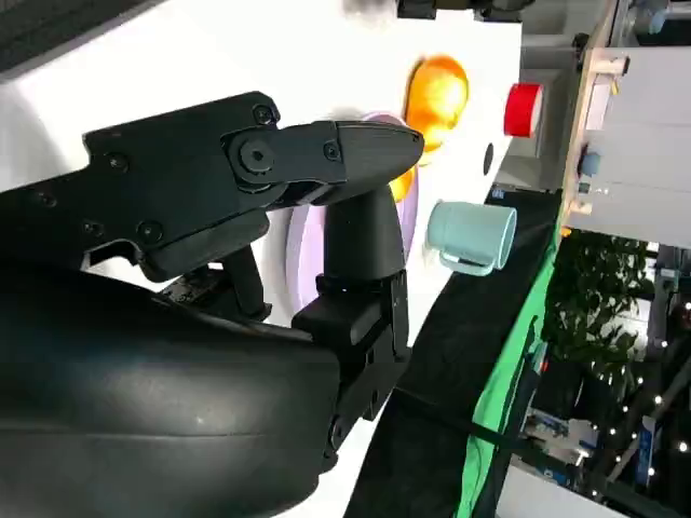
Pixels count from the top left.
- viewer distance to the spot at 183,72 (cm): 19
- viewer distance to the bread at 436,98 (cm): 40
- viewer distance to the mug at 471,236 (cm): 52
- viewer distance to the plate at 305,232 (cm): 27
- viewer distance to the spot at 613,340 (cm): 396
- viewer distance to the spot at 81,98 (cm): 16
